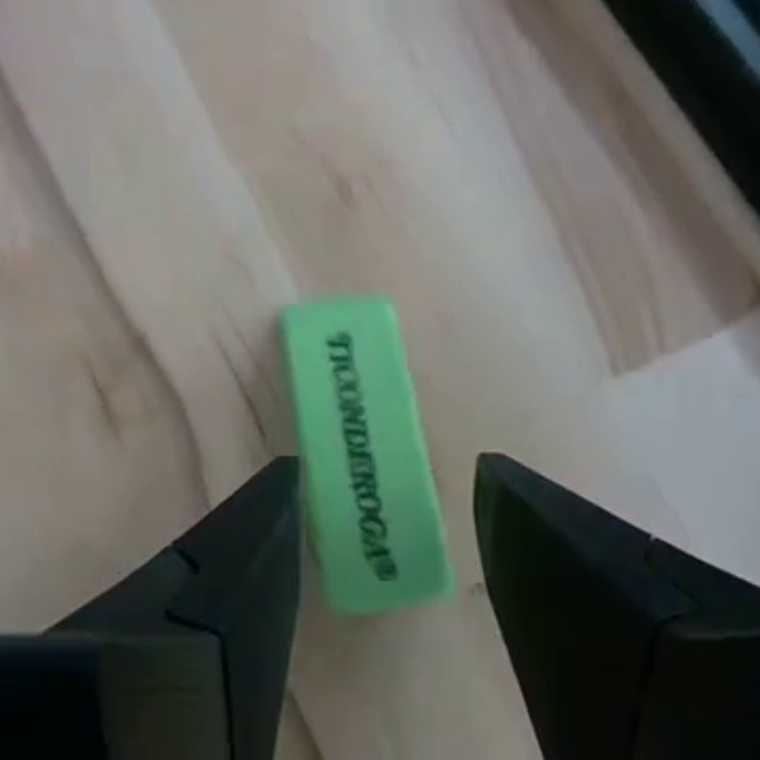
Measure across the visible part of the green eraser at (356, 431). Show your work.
Actual span ≈ 5.4 cm
Opposite edges: (332, 301), (391, 610)
Apparent span = √((391 − 332)² + (610 − 301)²) = 315 px
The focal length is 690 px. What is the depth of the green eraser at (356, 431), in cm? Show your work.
Depth = focal length × actual span / apparent span = 690 × 5.4 / 315 = 11.8 cm
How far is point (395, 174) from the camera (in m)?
0.147
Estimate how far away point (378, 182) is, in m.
0.146
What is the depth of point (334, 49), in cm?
15.6
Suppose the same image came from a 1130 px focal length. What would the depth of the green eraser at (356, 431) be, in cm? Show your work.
Depth = focal length × actual span / apparent span = 1130 × 5.4 / 315 = 19.4 cm
